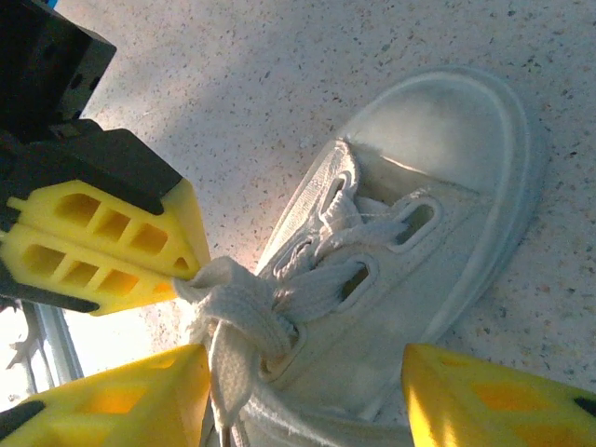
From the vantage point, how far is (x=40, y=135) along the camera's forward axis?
0.119 meters

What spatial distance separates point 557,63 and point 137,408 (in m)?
0.205

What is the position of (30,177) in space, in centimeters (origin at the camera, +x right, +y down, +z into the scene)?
(-7.3, -1.4, 9.8)

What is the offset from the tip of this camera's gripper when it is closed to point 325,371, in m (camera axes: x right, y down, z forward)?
(0.008, 0.016, 0.035)

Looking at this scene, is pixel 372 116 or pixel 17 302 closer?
pixel 372 116

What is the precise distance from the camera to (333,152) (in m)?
0.166

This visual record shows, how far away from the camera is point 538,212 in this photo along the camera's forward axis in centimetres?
15.8

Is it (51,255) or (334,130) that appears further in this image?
(334,130)

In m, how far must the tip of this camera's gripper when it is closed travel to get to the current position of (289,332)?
0.033

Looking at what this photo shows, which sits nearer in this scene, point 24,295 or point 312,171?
point 24,295

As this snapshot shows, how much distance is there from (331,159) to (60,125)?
0.106 metres

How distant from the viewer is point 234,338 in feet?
0.357

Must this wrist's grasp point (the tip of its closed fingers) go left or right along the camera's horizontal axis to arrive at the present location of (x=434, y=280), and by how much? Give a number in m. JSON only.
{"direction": "right", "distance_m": 0.048}

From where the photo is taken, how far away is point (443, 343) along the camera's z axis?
0.171m

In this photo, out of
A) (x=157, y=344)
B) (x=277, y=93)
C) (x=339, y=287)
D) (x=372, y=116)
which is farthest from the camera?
(x=157, y=344)

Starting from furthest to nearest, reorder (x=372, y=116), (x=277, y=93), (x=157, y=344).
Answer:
(x=157, y=344) → (x=277, y=93) → (x=372, y=116)

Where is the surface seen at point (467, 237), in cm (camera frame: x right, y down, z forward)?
(6.1, 0.4, 13.0)

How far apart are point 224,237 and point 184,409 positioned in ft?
0.599

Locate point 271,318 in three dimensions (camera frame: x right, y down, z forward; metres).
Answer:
(-0.009, 0.029, 0.115)

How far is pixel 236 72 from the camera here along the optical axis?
27.3cm

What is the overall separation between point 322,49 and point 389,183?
134 mm

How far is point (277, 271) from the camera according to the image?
0.469 feet

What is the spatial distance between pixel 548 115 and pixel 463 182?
7.1 centimetres

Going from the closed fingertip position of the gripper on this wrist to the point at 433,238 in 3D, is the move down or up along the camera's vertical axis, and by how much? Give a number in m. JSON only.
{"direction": "up", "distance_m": 0.030}

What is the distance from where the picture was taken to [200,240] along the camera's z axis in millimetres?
138

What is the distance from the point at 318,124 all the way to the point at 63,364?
0.327 m

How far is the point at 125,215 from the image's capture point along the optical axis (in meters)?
0.119
